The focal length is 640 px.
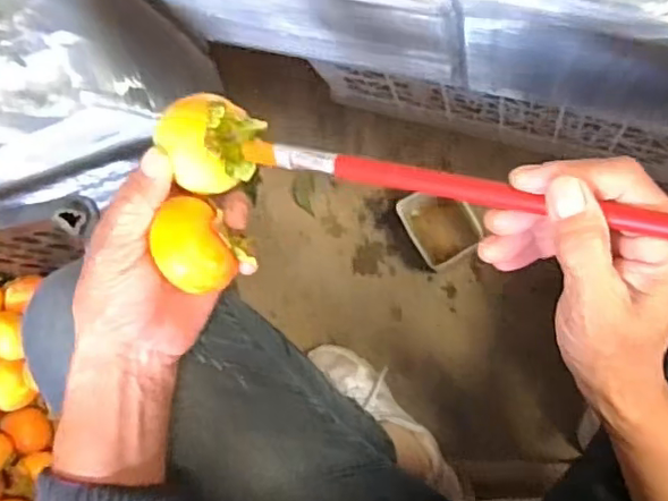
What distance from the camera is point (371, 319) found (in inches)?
32.03

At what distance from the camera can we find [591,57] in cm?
49.9

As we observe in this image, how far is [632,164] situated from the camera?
0.254 m

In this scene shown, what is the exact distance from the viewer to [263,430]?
45.3cm

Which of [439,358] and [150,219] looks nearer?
[150,219]

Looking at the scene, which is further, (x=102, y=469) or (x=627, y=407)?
(x=102, y=469)

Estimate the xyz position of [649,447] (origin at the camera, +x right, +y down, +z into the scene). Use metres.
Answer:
(0.153, 0.095, 0.289)

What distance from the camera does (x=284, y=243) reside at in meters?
0.839

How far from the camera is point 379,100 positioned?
0.812 m

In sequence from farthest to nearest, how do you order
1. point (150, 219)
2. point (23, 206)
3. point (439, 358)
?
point (439, 358)
point (23, 206)
point (150, 219)

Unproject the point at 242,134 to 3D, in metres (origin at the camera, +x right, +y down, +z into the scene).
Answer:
(-0.047, -0.060, 0.360)

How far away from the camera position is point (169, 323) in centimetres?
38.1

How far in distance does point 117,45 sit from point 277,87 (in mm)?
298

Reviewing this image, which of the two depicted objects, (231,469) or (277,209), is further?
(277,209)

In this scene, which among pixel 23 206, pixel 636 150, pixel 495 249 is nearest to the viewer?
pixel 495 249

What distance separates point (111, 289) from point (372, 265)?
0.487 metres

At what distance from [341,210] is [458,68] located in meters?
0.271

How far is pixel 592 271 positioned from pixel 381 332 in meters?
0.571

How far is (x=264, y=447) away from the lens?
45.4 cm

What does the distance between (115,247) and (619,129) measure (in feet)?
1.667

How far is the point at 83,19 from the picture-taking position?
0.564 metres

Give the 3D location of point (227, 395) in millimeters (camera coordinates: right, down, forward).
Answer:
(-73, 101, 456)

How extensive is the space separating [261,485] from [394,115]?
0.507 meters
